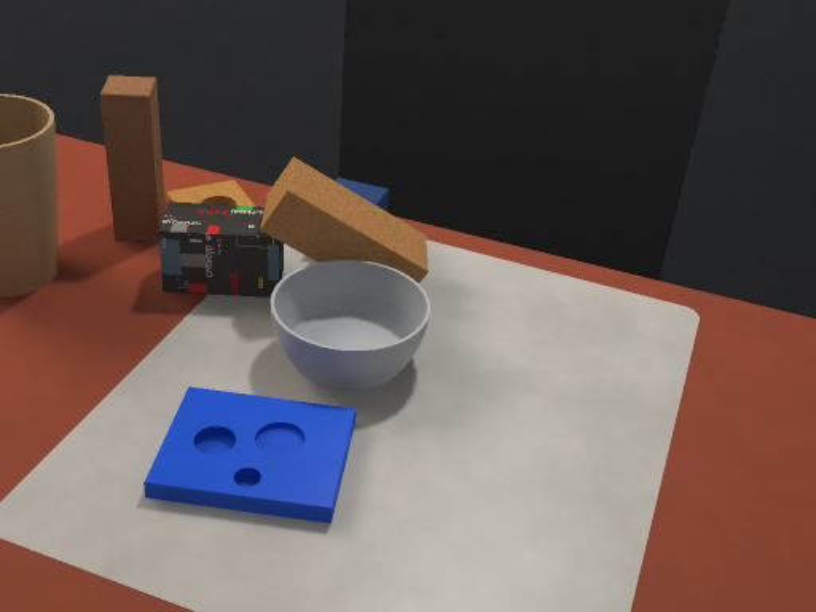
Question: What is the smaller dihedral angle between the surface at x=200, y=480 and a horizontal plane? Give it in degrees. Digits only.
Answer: 0

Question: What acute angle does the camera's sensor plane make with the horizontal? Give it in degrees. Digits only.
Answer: 55

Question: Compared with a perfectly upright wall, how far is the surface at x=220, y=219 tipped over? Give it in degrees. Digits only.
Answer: 90

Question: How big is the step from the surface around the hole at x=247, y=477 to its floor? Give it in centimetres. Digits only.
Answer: 0.8

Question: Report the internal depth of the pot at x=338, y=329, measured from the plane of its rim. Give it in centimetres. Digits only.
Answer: 3.7

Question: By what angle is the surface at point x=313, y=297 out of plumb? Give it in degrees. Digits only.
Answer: 19

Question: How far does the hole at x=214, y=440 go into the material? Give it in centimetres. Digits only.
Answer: 0.8

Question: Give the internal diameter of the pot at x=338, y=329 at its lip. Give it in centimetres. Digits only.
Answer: 10.6

